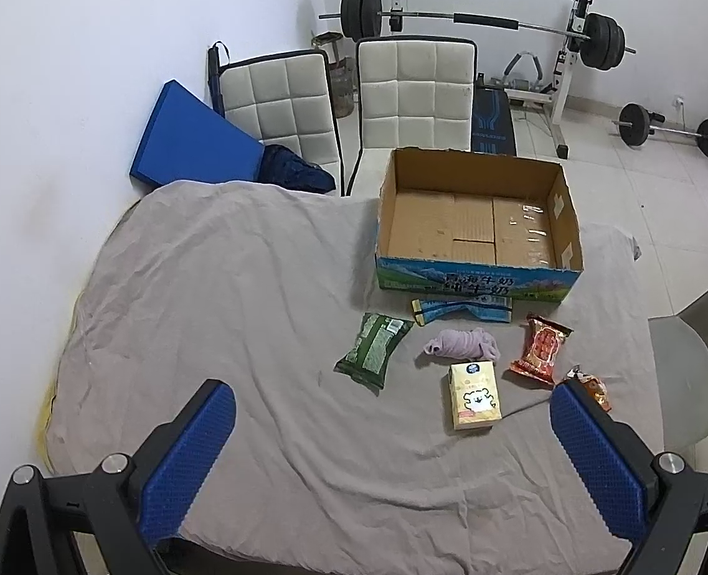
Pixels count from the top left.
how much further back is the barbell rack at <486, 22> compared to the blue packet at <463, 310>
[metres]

About 0.838 m

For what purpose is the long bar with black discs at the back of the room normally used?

It is normally used for weightlifting and strength training.

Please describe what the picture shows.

The picture shows a cloth-covered surface holding an open cardboard box and several small packaged items, with a gripper in the foreground and chairs and weightlifting equipment in the background.

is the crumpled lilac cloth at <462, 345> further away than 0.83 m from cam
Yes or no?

No

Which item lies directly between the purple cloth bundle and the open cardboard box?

A long blue packet lies between them.

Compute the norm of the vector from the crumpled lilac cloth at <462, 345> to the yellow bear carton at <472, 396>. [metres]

About 0.083 m

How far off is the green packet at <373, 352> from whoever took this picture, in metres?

About 0.548 m

